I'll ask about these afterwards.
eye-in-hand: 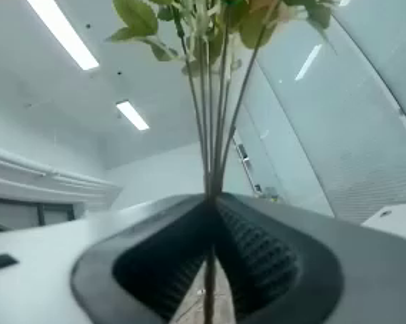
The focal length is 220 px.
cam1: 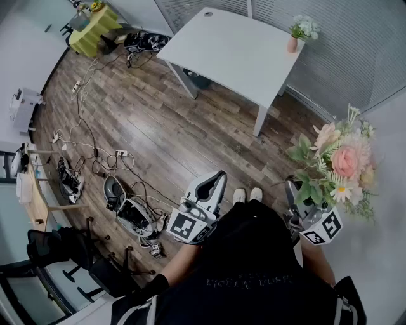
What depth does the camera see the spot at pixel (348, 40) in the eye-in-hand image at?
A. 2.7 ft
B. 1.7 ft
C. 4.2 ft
A
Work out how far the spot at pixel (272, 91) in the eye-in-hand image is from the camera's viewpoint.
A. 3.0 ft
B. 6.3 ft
B
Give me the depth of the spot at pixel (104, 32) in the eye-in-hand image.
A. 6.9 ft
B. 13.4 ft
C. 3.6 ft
A
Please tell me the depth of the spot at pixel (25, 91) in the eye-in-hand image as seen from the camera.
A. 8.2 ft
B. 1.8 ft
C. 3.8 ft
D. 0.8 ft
A
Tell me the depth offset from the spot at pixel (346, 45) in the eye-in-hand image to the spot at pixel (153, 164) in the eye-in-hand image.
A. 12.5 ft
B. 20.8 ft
A
